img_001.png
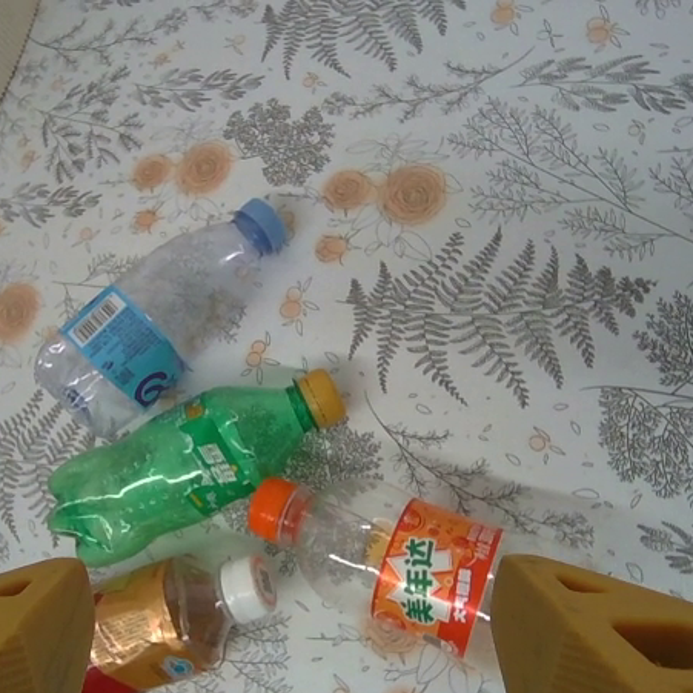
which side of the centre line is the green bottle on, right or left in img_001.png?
left
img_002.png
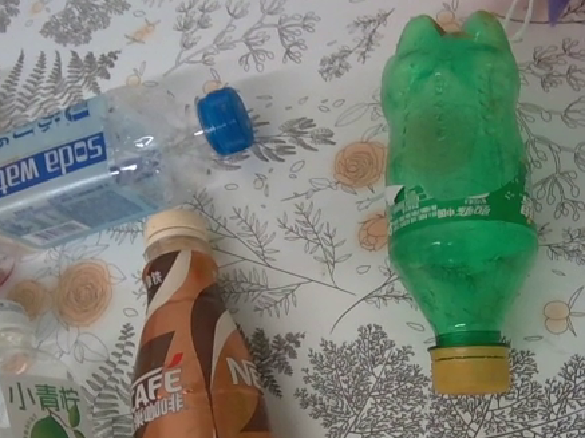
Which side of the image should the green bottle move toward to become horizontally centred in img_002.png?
left
